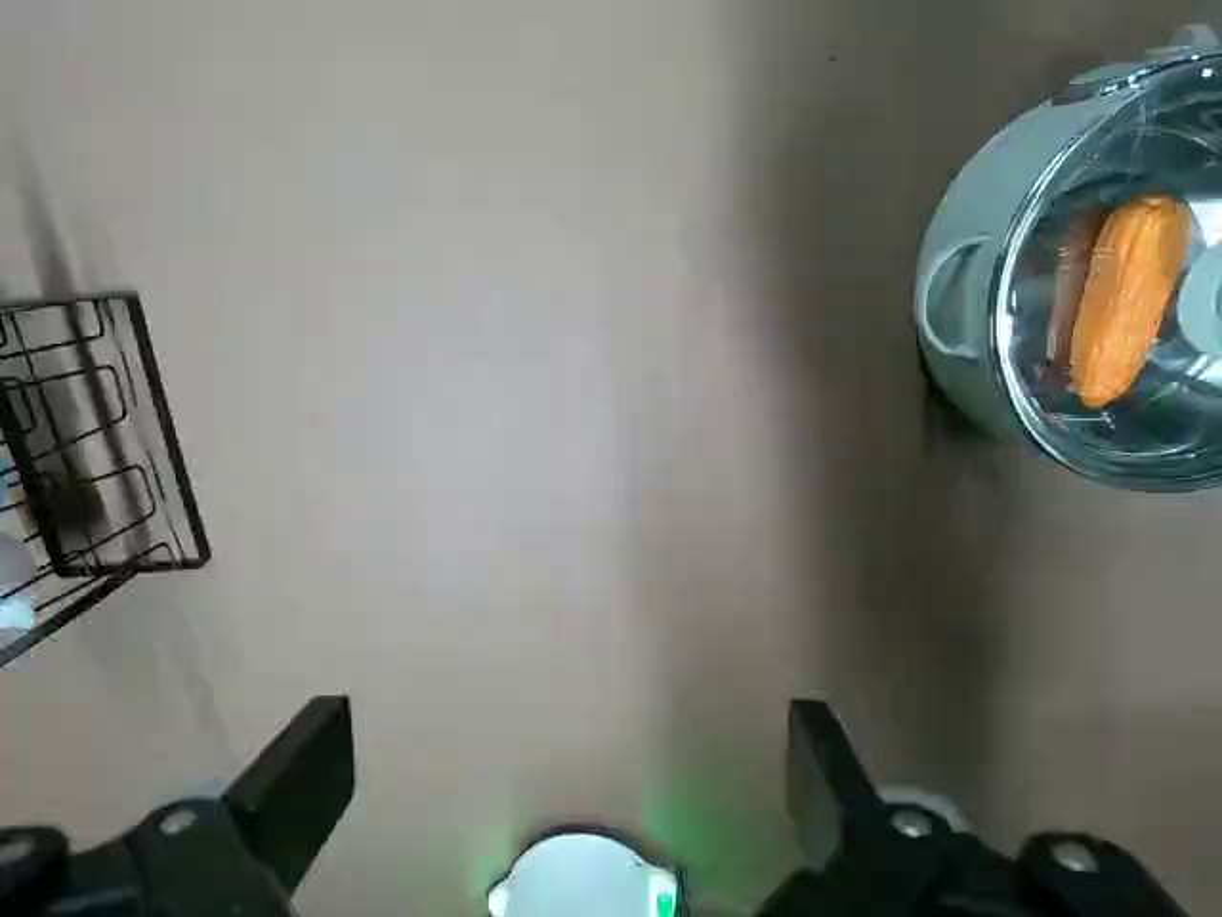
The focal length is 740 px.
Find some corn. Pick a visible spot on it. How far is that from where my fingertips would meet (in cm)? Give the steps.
Where the fingertips would meet: at (575, 709), depth ≈ 15.6 cm
Corn: at (1123, 298), depth ≈ 46.8 cm
Forward = object depth − fingertip depth = 46.8 − 15.6 = 31.2 cm
Right of the fingertips ≈ 33.3 cm
Down from the fingertips ≈ -15.9 cm
Total distance = √(forward² + right² + down²) = √(31.2² + 33.3² + (-15.9)²) = 48.3 cm
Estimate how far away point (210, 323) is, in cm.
56.9
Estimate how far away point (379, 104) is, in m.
0.517
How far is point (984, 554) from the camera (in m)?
0.610
